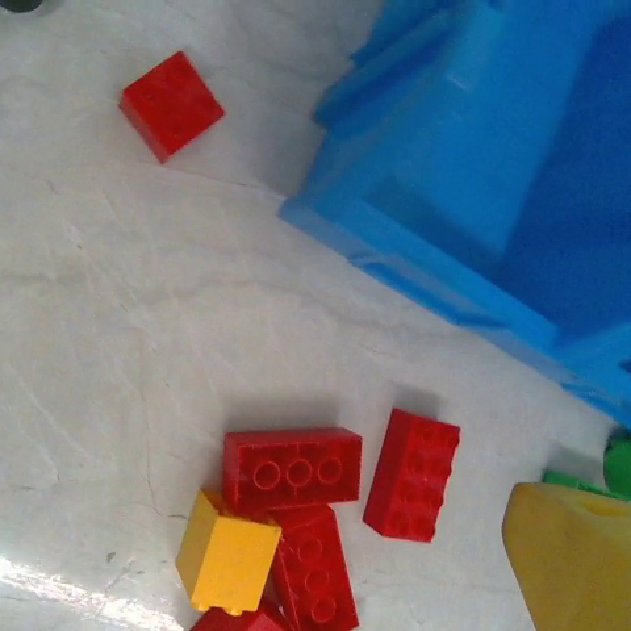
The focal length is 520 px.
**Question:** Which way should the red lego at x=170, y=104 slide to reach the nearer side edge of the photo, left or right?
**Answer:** Left.

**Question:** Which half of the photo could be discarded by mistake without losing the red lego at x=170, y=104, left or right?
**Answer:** Right.

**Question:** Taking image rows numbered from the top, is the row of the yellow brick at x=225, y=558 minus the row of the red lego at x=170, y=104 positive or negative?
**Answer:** Positive.

